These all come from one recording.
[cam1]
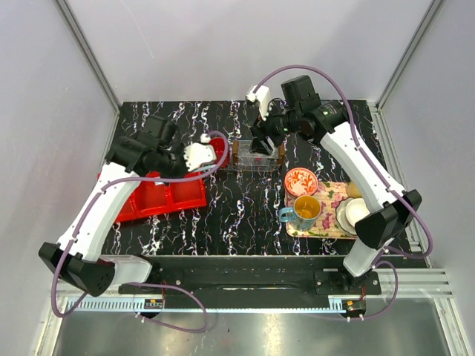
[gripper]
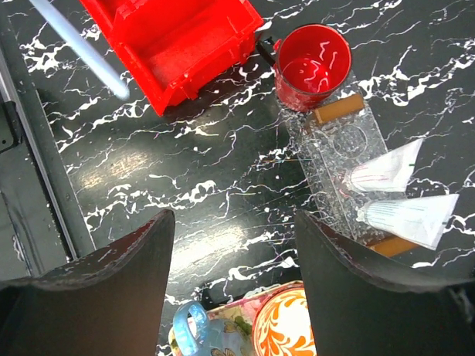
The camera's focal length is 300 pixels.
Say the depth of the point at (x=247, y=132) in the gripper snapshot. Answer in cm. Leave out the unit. 44.4
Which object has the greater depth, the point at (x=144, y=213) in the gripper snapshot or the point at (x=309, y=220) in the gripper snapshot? point at (x=144, y=213) in the gripper snapshot
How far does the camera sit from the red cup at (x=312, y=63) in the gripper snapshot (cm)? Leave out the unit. 42.8
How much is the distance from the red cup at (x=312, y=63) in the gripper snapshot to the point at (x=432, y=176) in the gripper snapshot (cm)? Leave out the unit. 23.3
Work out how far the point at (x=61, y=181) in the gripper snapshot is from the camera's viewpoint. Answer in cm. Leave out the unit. 45.9
